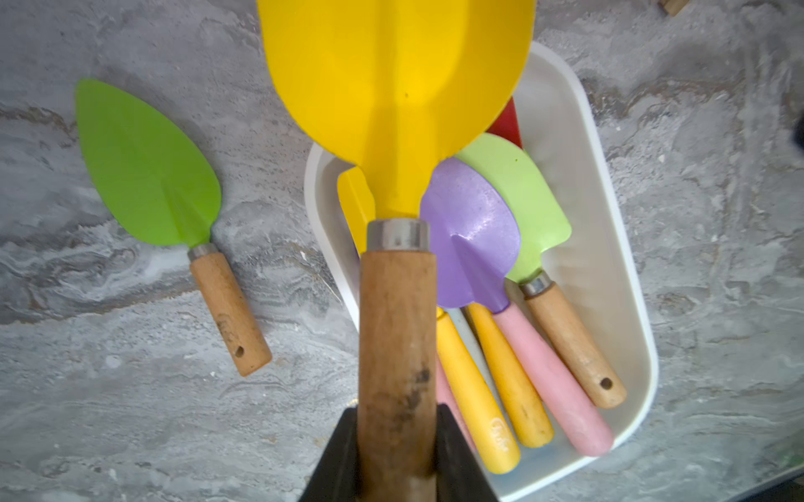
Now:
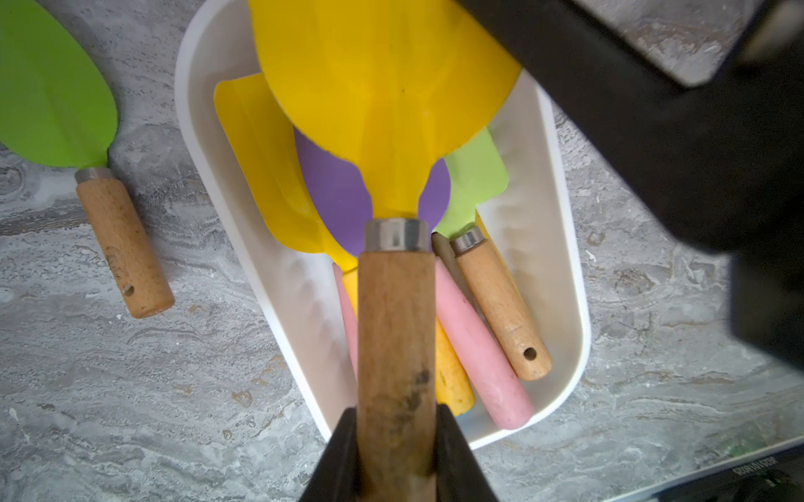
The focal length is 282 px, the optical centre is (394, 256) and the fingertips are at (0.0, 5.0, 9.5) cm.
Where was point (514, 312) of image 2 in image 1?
[588, 346]
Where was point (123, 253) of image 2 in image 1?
[233, 318]
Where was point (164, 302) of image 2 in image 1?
[267, 359]
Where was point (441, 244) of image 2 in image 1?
[509, 287]
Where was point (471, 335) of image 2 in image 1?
[550, 370]
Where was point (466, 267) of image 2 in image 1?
[538, 308]
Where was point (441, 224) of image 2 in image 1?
[511, 272]
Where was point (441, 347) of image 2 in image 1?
[520, 382]
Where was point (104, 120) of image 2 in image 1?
[208, 202]
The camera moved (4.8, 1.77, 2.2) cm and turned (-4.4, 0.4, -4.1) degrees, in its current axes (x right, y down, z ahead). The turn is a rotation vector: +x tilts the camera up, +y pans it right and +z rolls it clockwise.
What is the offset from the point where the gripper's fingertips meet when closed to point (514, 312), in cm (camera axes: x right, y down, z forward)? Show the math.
Match in image 1: (588, 346)
Lens distortion: small
Without the rotation = (588, 346) rotated by (4.4, -0.4, 4.1) degrees = (575, 335)
Disparity in x = 575 − 514 = 61 px
Pixels from centre = 575 − 394 = 181 px
Depth = (focal length × move right − pixels from centre × move ahead) / disparity = (282 × 4.8 − 181 × 2.2) / 61 = (1353.6 − 398.2) / 61 = 955.4 / 61 = 15.7 cm
Right of the camera ≈ 6.6 cm
Down from the camera ≈ 2.9 cm
From the fingertips = (right, down, depth) − fingertips = (6.6, 2.9, 15.7) − (0.0, 5.0, 9.5) = (6.6, -2.1, 6.2) cm
If I closed now, would that point be between the fingertips? no
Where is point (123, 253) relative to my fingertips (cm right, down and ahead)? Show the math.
Match in image 1: (233, 318)
Lens distortion: small
Without the rotation = (233, 318) rotated by (4.4, -0.4, 4.1) degrees = (229, 284)
Disparity in x = 229 − 123 = 106 px
Pixels from centre = 229 − 394 = -165 px
Depth = (focal length × move right − pixels from centre × move ahead) / disparity = (282 × 4.8 − (-165) × 2.2) / 106 = (1353.6 − (-363)) / 106 = 1716.6 / 106 = 16.2 cm
Right of the camera = (x − centre x) × depth / focal length = (123 − 394) × 16.2 / 282 = -15.6 cm
Down from the camera = (y − centre y) × depth / focal length = (253 − 256) × 16.2 / 282 = -0.2 cm
From the fingertips = (right, down, depth) − fingertips = (-15.6, -0.2, 16.2) − (0.0, 5.0, 9.5) = (-15.6, -5.2, 6.7) cm
If I closed now, would that point be between the fingertips? no
